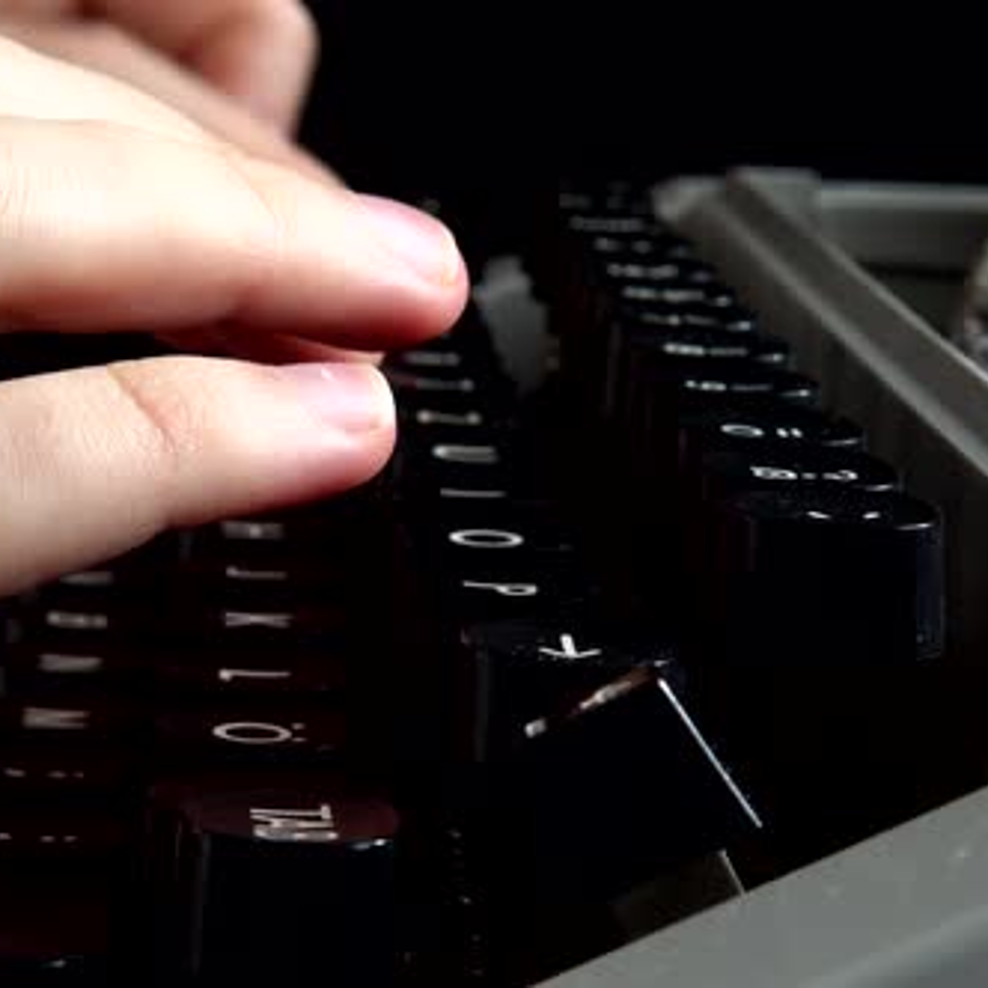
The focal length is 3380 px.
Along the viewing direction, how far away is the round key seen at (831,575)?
About 20.4 centimetres.
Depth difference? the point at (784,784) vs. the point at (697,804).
About 3.5 centimetres.
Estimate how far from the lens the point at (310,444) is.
About 21.4 centimetres.
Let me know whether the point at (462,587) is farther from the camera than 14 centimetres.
Yes.
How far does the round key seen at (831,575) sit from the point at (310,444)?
About 3.4 centimetres.
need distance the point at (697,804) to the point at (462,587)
About 2.7 centimetres.
